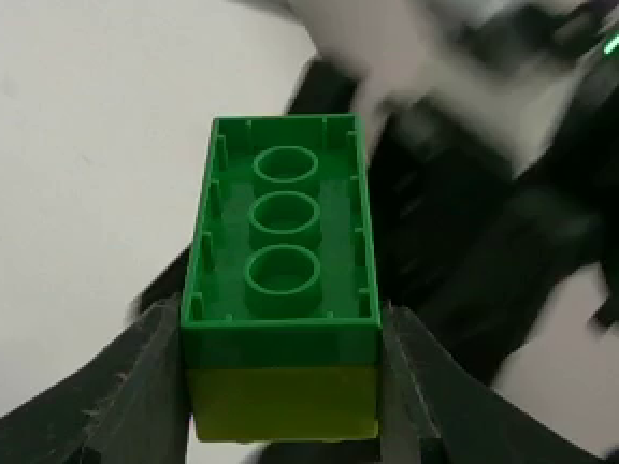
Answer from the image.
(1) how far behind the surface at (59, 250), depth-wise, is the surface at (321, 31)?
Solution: It's 590 mm deeper.
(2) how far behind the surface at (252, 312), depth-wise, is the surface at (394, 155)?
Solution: It's 172 mm deeper.
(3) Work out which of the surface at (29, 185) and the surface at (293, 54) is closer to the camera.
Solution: That would be the surface at (29, 185).
